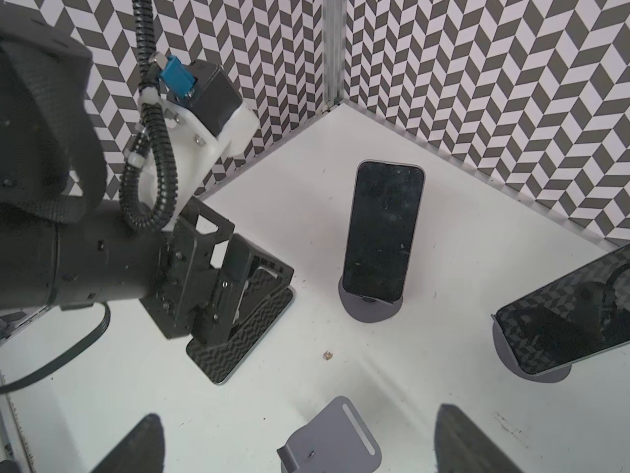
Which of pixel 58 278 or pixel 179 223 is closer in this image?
pixel 58 278

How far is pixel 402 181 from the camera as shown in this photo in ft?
1.203

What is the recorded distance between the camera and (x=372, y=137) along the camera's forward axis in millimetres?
670

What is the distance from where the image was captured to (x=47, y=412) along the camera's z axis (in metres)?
0.377

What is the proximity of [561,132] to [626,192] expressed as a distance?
98 millimetres

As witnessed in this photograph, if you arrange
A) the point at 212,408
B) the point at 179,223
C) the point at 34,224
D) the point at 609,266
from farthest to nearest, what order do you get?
the point at 212,408, the point at 609,266, the point at 179,223, the point at 34,224

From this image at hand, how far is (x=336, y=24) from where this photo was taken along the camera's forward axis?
616 millimetres

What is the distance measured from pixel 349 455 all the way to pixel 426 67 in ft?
1.688

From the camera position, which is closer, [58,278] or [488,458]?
[488,458]

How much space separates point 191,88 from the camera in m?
0.185

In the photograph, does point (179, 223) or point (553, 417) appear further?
point (553, 417)

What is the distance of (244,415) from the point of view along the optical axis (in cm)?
38.6

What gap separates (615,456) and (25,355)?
0.699 metres

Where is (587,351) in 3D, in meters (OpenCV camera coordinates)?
(0.245, 0.098, 0.343)

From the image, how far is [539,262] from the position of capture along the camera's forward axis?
0.519m

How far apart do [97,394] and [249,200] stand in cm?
34.0

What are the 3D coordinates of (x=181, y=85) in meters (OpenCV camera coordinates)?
(-0.074, -0.079, 0.181)

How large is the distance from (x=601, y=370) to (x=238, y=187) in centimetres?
53.6

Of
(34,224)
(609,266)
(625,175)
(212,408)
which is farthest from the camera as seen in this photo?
(625,175)

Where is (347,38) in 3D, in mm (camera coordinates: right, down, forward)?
(56, -339, 634)

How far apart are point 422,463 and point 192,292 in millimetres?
317

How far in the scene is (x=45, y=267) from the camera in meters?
0.145

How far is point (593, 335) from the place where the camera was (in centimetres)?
34.2
